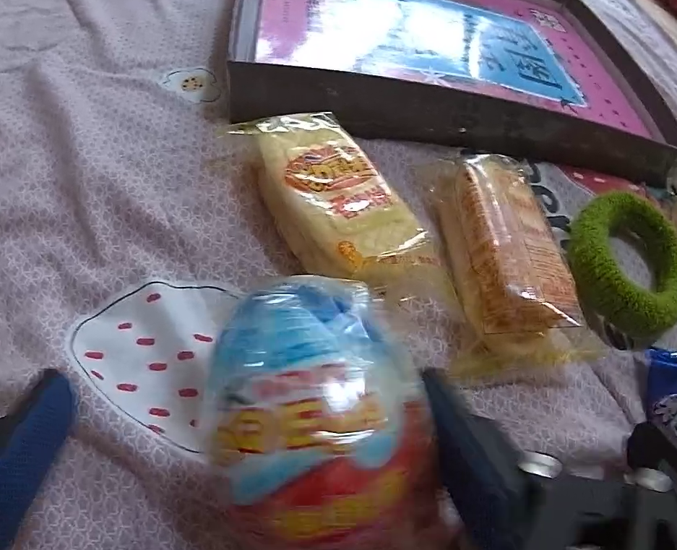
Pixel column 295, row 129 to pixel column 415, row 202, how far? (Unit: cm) 6.0 centimeters
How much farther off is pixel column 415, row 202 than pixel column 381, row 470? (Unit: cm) 10.5 centimeters
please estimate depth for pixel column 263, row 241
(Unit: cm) 15.7 centimeters
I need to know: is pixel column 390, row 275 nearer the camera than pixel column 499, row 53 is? yes
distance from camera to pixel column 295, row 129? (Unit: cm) 16.0 centimeters
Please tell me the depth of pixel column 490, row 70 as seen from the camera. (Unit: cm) 25.7 centimeters
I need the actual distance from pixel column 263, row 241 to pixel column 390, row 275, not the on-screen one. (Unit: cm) 4.9 centimeters
